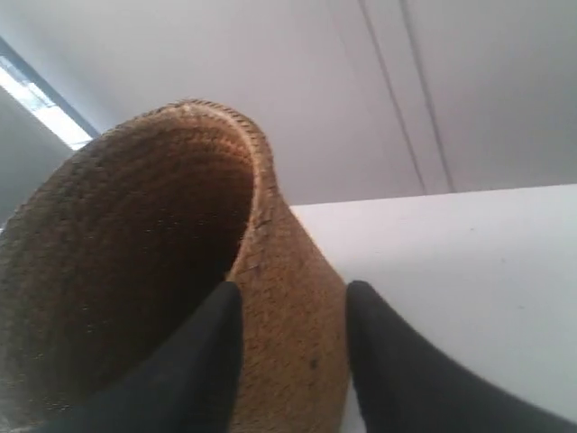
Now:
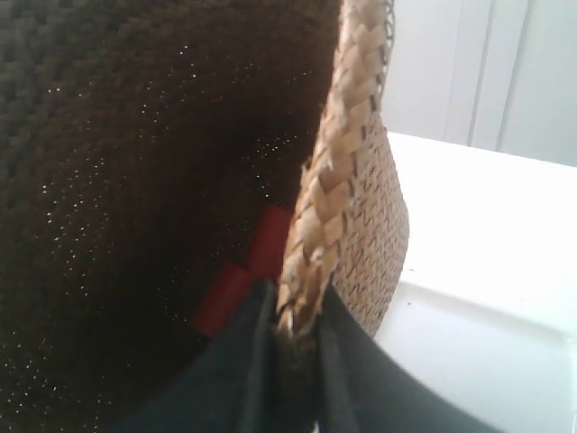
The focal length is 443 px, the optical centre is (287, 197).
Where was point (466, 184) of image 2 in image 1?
[387, 232]
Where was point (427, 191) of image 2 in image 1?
[347, 261]
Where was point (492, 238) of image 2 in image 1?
[433, 312]
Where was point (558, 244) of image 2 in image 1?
[511, 293]
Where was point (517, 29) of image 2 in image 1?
out of view
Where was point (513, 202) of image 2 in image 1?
[445, 241]
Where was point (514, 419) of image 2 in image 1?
out of view
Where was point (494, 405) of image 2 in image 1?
out of view
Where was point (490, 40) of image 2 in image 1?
out of view
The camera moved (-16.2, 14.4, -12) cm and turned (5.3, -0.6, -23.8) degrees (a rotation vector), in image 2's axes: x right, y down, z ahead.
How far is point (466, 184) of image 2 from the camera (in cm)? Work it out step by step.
Same point in image 1: (387, 232)
Lens distortion: small
With the camera's turn undone = (387, 232) rotated by (-5.3, 0.6, 23.8) degrees = (362, 312)
Disparity in y = 312 - 184 = 128 px
Pixels from centre = 312 - 197 = 115 px
Depth = (focal length * move down - pixels from centre * move ahead) / disparity = (443 * 14.4 - 115 * (-12)) / 128 = (6379.2 - (-1380)) / 128 = 7759.2 / 128 = 60.6 cm
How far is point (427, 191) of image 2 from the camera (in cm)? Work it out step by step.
Same point in image 1: (347, 261)
Lens distortion: small
With the camera's turn undone = (347, 261) rotated by (-5.3, 0.6, 23.8) degrees = (313, 323)
Disparity in y = 323 - 191 = 132 px
Pixels from centre = 323 - 197 = 126 px
Depth = (focal length * move down - pixels from centre * move ahead) / disparity = (443 * 14.4 - 126 * (-12)) / 132 = (6379.2 - (-1512)) / 132 = 7891.2 / 132 = 59.8 cm
